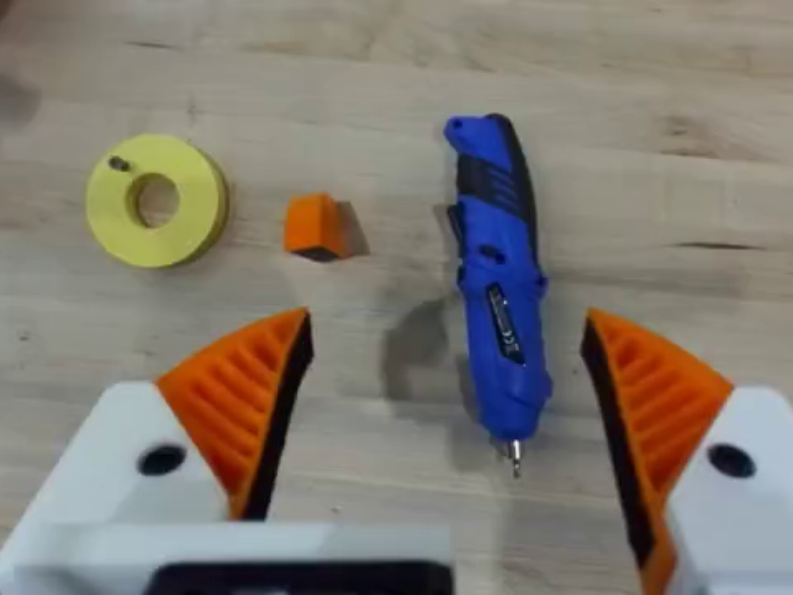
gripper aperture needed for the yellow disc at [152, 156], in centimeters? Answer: about 9.4 centimeters
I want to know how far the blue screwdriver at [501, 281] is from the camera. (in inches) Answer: about 14.6 inches
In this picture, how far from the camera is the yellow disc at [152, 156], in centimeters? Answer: about 40.4 centimeters
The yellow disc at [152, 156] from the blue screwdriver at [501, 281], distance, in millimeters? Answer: about 246 millimeters
